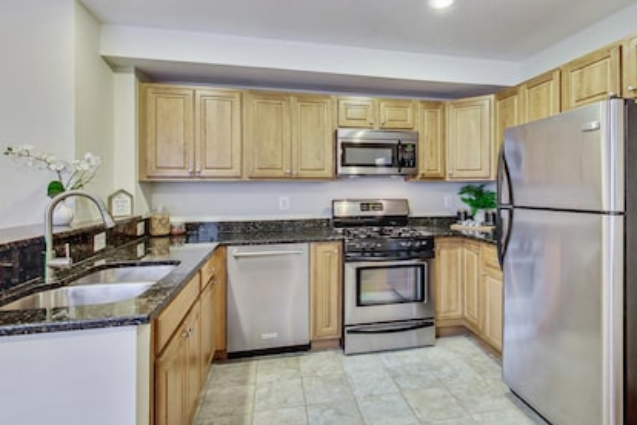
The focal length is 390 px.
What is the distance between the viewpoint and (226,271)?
3.09 metres

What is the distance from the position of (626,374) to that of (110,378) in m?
2.05

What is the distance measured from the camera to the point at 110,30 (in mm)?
3001

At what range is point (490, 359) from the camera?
2.93m

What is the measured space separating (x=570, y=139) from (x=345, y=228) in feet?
7.20

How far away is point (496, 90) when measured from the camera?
3.66m

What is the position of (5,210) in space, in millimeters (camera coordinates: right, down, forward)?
(-1912, -11, 2618)

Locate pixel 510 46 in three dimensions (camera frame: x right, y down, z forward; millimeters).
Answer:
(1613, -1378, 3138)

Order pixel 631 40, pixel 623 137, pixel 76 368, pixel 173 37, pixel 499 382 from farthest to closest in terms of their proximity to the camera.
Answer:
pixel 173 37
pixel 499 382
pixel 631 40
pixel 623 137
pixel 76 368

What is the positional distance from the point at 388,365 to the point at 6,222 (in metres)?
2.71

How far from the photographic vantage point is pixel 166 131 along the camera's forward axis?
10.9ft

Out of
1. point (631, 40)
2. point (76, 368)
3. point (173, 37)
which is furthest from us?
point (173, 37)

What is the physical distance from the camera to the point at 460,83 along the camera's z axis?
3451 millimetres

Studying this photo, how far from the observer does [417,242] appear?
321 cm

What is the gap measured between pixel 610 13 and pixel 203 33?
9.48 feet

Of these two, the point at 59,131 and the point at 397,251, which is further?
the point at 397,251

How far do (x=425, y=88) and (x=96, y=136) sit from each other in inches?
108

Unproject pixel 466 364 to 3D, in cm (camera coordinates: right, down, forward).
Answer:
(115, 116, 287)

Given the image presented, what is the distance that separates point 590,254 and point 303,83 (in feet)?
9.03

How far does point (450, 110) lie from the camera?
3634 mm

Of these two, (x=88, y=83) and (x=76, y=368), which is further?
(x=88, y=83)

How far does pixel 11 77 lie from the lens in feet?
8.55

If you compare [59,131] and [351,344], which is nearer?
[59,131]
